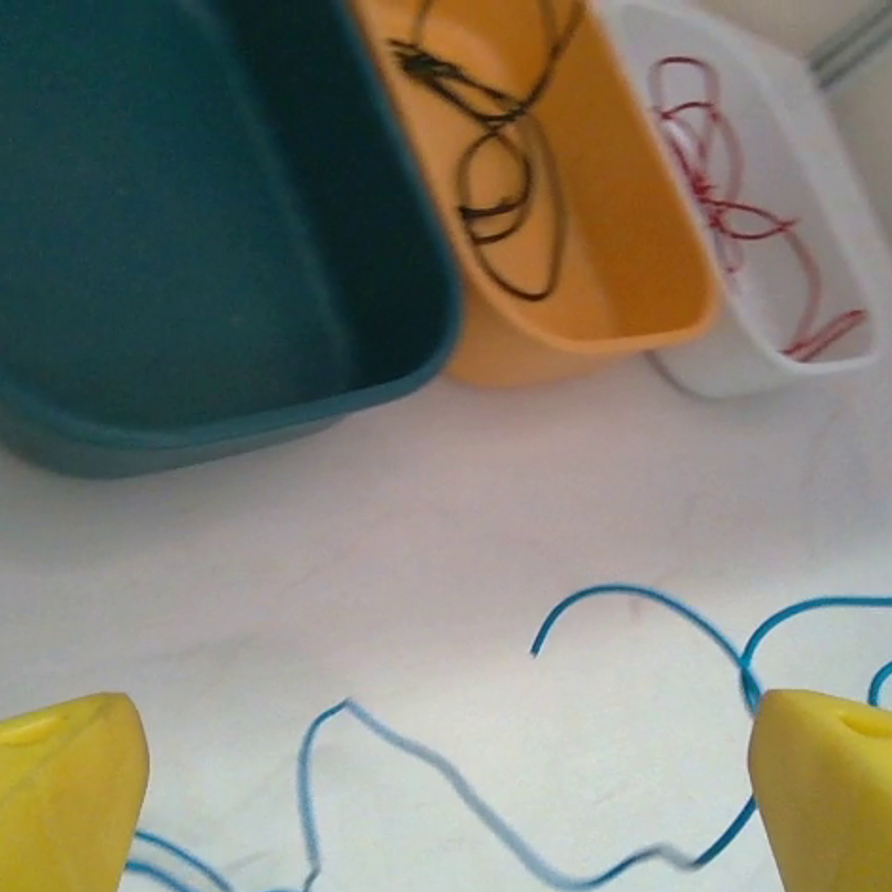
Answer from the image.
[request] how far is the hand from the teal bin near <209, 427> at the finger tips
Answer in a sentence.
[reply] Measured at the fingertips, my distance to the teal bin near <209, 427> is 12.5 centimeters.
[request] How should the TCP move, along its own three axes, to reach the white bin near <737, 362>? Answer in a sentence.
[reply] In the end effector's own frame, reaching the white bin near <737, 362> takes a move of 15.3 centimeters right, 5.2 centimeters down and 29.9 centimeters forward.
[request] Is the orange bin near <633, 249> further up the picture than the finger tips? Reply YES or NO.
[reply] YES.
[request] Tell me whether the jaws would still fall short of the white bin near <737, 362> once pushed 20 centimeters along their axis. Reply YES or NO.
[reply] YES
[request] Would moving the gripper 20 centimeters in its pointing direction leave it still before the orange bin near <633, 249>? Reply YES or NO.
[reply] YES
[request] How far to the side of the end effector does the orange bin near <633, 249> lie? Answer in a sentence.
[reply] Compared with the fingertips, the orange bin near <633, 249> sits off to the side by 10.1 centimeters right.
